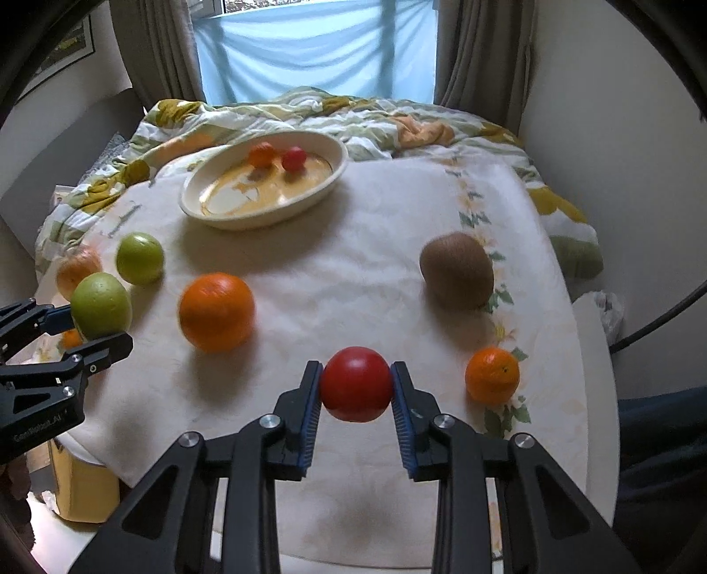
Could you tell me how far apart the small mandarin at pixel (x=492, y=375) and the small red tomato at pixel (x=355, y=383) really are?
That's roughly 9.5 cm.
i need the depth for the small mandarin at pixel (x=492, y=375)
Looks like 14.3 cm.
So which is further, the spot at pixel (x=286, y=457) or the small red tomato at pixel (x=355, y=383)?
The small red tomato at pixel (x=355, y=383), by depth.
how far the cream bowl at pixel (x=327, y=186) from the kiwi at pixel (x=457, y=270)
The distance is about 14.1 cm.
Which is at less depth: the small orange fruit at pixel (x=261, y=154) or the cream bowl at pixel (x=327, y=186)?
The cream bowl is closer.
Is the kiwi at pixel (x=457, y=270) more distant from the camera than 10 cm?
Yes
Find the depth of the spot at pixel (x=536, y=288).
Close to 20.3 cm.
